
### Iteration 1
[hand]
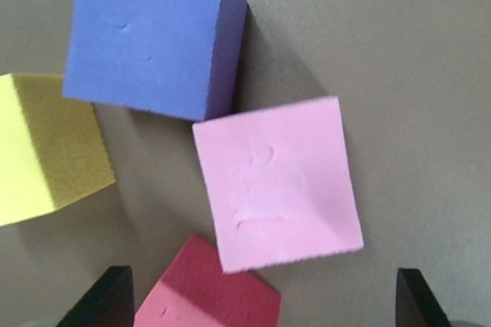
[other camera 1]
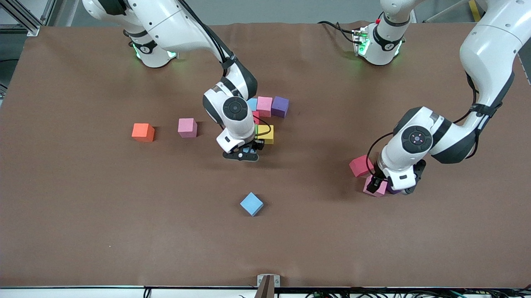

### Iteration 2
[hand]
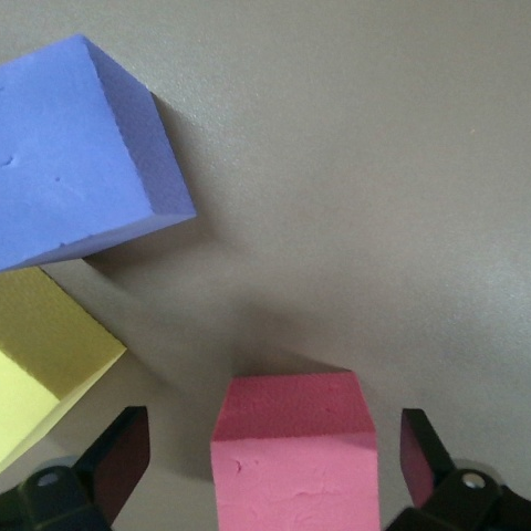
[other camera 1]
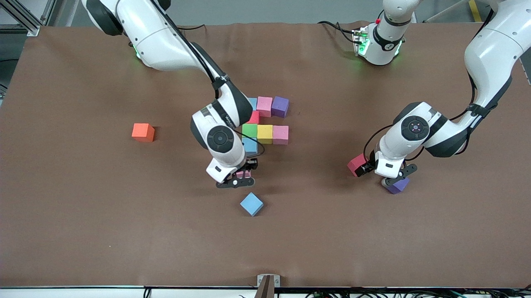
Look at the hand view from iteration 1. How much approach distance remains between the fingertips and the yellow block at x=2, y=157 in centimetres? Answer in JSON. {"result_cm": 2.2}
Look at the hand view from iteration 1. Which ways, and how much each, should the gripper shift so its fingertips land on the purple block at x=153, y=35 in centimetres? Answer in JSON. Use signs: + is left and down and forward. {"left_cm": 4.5, "down_cm": -9.6, "forward_cm": 2.2}
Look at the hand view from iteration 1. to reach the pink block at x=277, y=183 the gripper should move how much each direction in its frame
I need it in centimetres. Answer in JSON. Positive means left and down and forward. {"left_cm": -0.4, "down_cm": -3.7, "forward_cm": 1.9}
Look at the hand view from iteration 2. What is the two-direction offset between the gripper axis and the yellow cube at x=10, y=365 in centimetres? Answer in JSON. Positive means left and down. {"left_cm": 8.8, "down_cm": -3.2}
